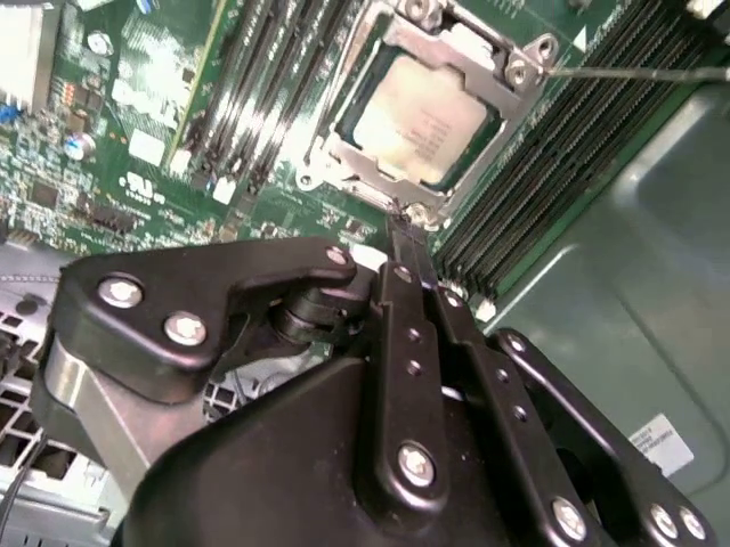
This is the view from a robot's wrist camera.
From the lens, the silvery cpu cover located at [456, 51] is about sixteen centimetres away.
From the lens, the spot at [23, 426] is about twenty-one centimetres away.
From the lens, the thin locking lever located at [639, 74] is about seventeen centimetres away.
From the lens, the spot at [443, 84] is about seventeen centimetres away.
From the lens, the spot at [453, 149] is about nineteen centimetres away.
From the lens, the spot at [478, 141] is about nineteen centimetres away.
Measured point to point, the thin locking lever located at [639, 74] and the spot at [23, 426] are thirty-one centimetres apart.
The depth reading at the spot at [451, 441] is eight centimetres.
